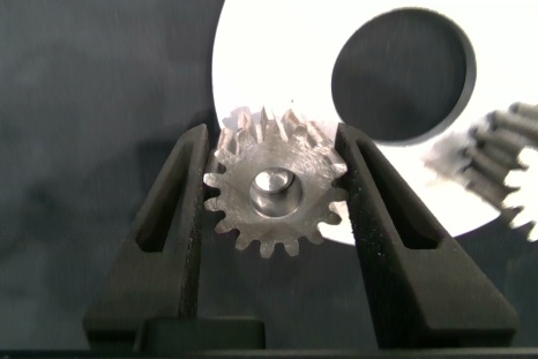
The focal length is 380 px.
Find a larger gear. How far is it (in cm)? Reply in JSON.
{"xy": [283, 164], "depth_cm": 10.1}
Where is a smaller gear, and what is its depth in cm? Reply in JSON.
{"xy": [532, 170], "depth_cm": 11.0}
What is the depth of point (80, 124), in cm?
15.8
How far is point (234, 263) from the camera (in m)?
0.17
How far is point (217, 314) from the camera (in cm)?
18.3
